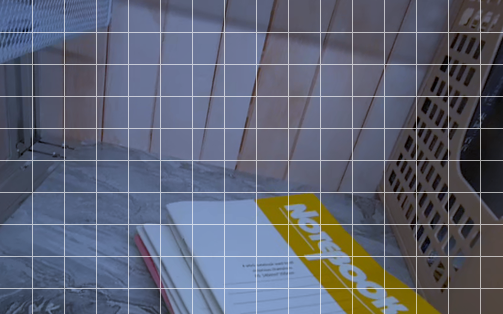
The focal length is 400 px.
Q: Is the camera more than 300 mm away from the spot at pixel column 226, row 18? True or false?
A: True
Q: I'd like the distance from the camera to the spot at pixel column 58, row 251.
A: 298 mm
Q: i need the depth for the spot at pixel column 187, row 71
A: 503 mm
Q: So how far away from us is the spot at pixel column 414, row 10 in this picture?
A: 509 mm
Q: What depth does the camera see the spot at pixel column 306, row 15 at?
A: 497 mm
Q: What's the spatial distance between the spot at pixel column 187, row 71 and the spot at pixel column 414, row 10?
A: 250 mm
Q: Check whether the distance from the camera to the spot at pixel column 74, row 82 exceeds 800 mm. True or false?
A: False
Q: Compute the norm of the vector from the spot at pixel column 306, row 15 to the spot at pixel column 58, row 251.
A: 356 mm
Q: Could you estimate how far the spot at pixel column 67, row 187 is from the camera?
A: 389 mm
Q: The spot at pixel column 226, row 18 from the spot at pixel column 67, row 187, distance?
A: 250 mm
